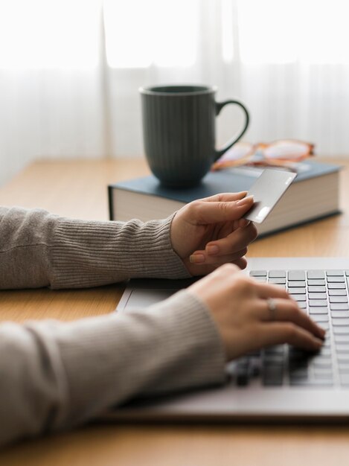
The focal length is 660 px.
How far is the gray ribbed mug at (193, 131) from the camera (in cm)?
104.3
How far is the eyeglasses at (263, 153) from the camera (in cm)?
118.6
